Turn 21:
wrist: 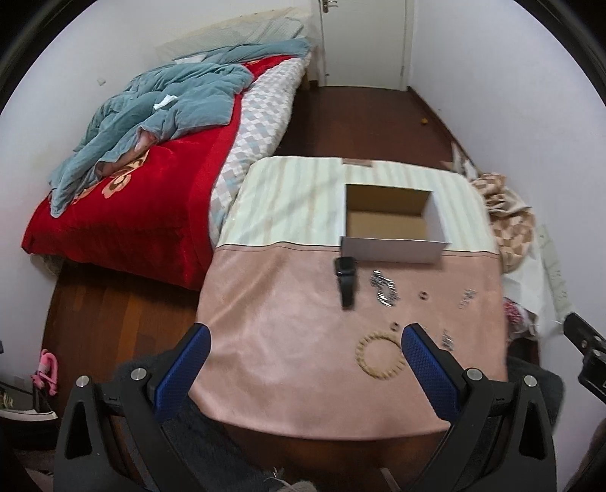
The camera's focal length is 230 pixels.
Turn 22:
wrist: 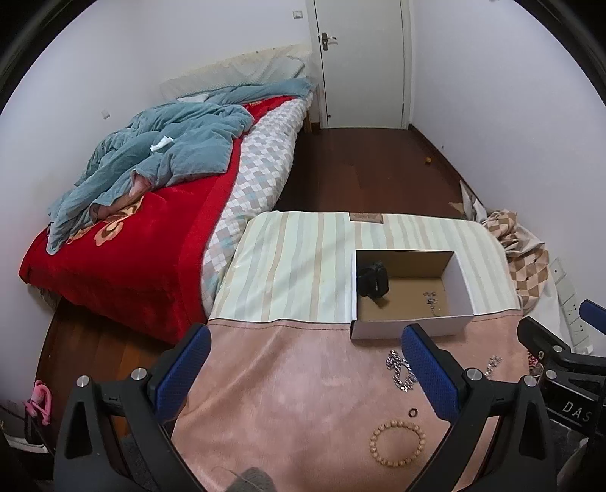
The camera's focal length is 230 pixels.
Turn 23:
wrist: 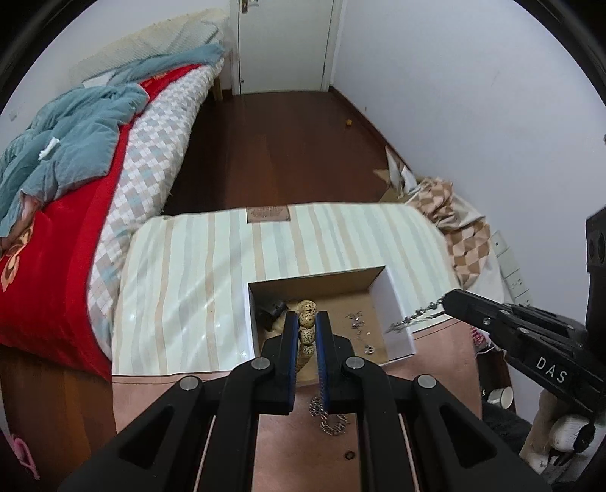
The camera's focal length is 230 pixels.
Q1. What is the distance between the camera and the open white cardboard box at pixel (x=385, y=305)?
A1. 11.4 inches

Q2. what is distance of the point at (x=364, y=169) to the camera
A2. 48.6 inches

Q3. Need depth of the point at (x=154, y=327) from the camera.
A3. 10.8 inches

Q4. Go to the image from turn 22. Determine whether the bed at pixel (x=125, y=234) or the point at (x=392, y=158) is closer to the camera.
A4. the bed at pixel (x=125, y=234)

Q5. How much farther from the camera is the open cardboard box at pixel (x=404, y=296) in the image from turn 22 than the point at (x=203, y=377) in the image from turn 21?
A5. 2.1 inches

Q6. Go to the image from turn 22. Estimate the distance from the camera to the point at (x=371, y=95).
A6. 71.6 inches

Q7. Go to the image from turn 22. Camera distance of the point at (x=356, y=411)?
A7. 10.1 inches

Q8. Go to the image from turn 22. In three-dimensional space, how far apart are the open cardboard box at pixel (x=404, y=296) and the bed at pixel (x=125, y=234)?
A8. 26.2 inches

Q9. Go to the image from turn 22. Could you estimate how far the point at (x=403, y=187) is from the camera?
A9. 52.6 inches

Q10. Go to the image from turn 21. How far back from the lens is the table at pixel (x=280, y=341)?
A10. 13.3 inches

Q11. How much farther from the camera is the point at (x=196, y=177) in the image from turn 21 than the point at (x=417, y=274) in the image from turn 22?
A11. 3.7 inches

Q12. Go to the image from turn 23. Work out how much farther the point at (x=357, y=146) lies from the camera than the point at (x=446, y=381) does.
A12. 43.1 inches

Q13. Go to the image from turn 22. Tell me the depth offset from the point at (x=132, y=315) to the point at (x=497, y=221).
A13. 4.9 inches

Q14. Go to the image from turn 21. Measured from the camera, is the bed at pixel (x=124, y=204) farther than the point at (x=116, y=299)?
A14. no

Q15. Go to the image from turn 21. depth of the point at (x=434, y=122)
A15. 57.3 inches

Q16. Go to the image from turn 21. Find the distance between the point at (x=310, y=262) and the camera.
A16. 15.9 inches

